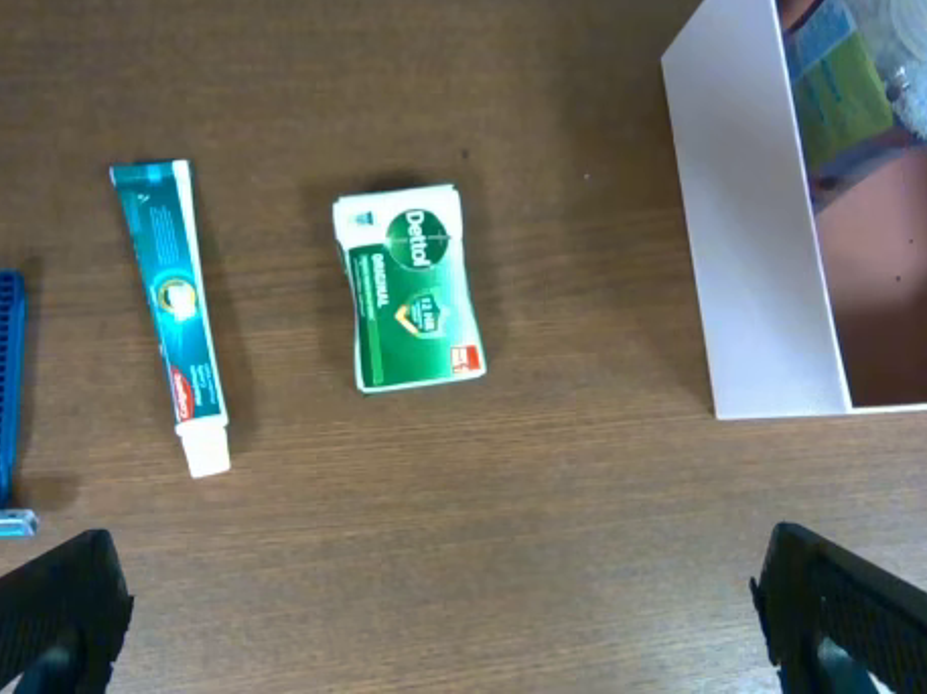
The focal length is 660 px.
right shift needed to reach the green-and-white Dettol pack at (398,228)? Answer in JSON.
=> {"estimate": false}
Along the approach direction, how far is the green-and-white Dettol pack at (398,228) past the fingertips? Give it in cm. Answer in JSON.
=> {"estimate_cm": 20.5}
